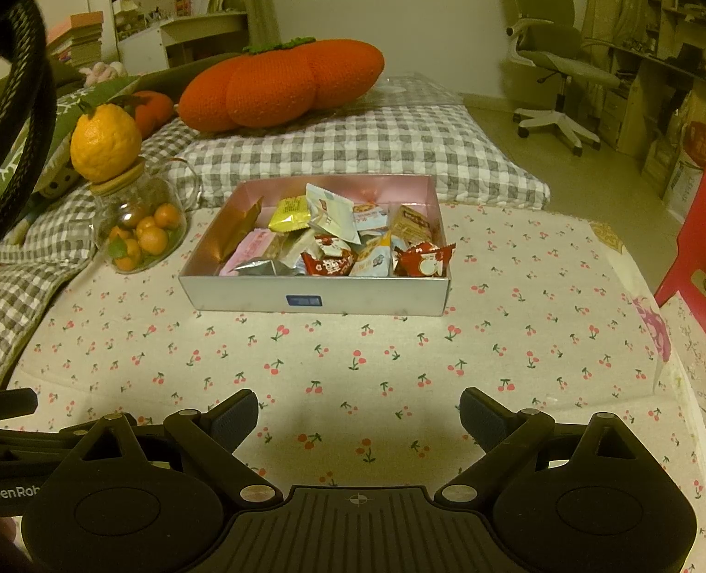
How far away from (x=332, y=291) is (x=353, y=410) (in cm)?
10.2

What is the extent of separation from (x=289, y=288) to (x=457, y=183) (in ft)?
0.94

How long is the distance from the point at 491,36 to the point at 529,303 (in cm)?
212.4

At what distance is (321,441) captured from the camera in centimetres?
22.7

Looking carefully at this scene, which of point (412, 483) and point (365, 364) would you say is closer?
point (412, 483)

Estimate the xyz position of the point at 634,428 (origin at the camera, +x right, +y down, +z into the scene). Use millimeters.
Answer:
(241, 117, 201)

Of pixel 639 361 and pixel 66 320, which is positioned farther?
pixel 66 320

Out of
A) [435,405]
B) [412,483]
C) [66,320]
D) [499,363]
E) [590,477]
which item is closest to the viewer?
[590,477]

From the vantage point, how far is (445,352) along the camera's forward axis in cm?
27.8

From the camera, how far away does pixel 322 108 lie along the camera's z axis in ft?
1.61

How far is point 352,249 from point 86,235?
403 mm

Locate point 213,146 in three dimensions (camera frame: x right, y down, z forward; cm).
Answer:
(-21.7, -22.1, 47.8)

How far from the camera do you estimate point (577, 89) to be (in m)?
1.57

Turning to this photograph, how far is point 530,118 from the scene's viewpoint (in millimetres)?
1655

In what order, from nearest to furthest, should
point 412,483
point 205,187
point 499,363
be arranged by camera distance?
1. point 412,483
2. point 499,363
3. point 205,187

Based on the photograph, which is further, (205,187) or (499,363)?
(205,187)

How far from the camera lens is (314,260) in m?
0.32

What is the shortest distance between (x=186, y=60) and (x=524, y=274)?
6.604 feet

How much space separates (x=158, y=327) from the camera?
32.2cm

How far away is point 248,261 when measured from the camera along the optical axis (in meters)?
0.31

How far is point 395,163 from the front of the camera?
445 millimetres

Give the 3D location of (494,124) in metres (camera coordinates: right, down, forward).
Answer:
(0.806, -0.950, 1.717)

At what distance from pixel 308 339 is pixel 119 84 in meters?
0.72
